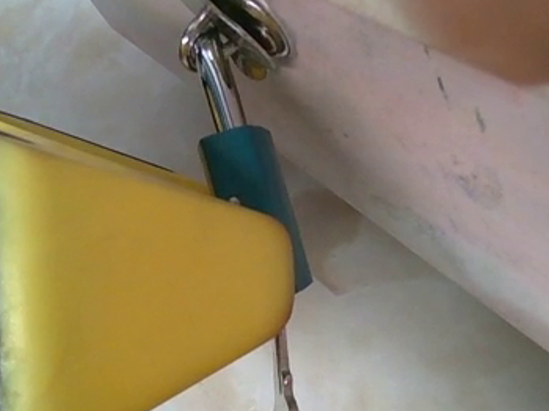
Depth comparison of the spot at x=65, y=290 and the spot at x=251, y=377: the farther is the spot at x=251, y=377.
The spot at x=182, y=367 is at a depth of 7.0 centimetres.
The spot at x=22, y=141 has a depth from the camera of 6.1 centimetres.
